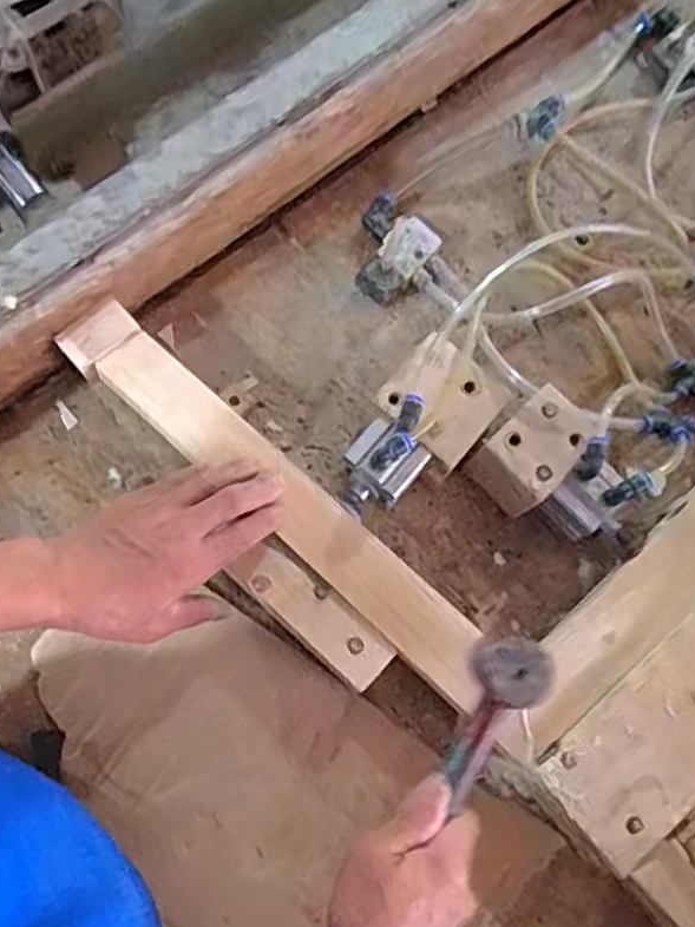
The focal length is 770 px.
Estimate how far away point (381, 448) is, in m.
0.559
